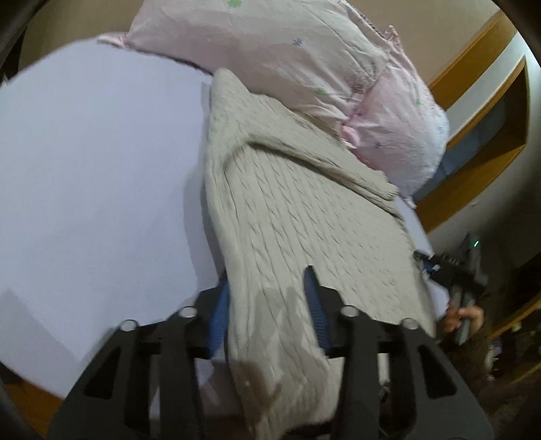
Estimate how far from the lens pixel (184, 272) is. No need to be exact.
Around 12cm.
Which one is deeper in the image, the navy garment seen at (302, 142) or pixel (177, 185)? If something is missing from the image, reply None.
None
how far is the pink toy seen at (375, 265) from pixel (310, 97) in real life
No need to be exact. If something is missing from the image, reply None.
None
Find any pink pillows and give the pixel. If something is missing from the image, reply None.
(287, 57)
